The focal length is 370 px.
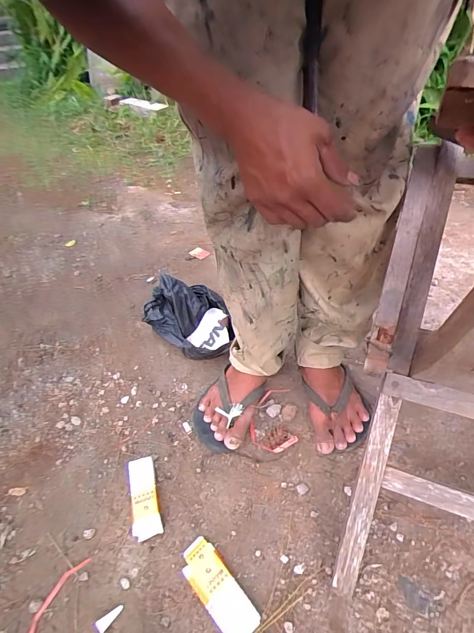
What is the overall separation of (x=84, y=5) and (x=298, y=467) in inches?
26.97

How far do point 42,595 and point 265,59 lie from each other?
2.473ft

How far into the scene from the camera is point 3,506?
61.8cm

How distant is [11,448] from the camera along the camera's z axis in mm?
696

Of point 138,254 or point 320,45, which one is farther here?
point 138,254

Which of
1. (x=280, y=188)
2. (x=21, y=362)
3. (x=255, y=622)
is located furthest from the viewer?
(x=21, y=362)

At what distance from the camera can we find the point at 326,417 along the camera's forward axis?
26.21 inches

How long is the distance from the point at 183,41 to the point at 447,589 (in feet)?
2.453

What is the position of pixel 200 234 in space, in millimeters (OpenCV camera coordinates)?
(-124, -283, 1273)

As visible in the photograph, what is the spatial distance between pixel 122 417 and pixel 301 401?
14.18 inches

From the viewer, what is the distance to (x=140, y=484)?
1.990ft

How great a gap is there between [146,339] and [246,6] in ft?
2.212

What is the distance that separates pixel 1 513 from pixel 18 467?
0.081m

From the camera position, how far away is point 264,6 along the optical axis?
382mm

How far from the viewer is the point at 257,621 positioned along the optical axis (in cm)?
48.4

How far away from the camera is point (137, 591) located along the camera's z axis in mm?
526

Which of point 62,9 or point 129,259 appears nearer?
point 62,9

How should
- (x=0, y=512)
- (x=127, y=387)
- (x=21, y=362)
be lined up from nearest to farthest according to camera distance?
1. (x=0, y=512)
2. (x=127, y=387)
3. (x=21, y=362)

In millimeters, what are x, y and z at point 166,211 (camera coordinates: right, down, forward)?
(-282, -417, 1470)

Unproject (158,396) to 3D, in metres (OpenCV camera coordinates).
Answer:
(-0.164, 0.167, 0.768)

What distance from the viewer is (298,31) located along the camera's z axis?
1.351 feet

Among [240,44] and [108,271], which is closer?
[240,44]

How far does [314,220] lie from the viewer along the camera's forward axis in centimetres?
39.1
